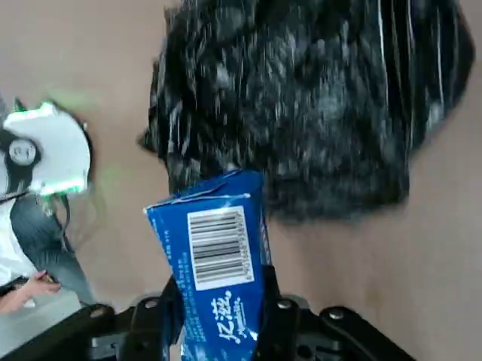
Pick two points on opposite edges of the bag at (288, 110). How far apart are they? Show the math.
Physical span: about 35.9 cm
Edges: (148, 110), (449, 110)
Apparent span = 449 - 148 = 301 px
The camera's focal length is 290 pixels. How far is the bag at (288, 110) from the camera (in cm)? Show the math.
Distance from the camera = focal length * physical span / apparent span = 290 * 35.9 / 301 = 34.6 cm
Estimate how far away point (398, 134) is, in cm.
28.7
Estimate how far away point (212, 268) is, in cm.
12.3
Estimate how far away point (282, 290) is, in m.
0.468
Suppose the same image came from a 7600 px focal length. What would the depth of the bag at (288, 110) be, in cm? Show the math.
Distance from the camera = focal length * physical span / apparent span = 7600 * 35.9 / 301 = 906.4 cm
